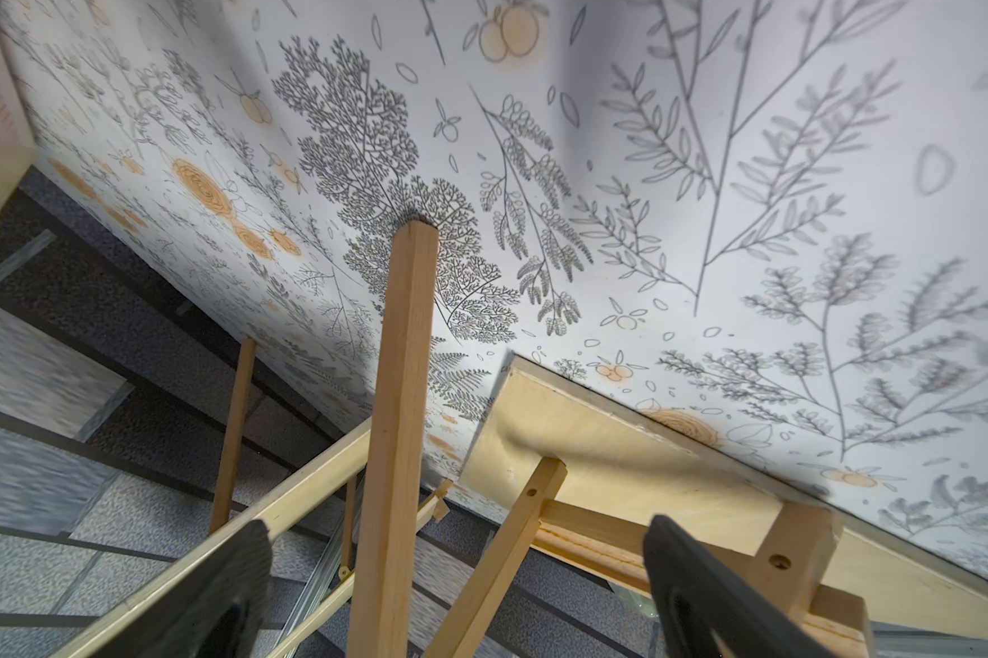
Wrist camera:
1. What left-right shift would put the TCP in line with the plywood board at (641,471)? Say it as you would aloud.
right by one hundred twenty-three millimetres
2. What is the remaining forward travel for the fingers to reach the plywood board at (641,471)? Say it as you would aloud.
one hundred twenty-three millimetres
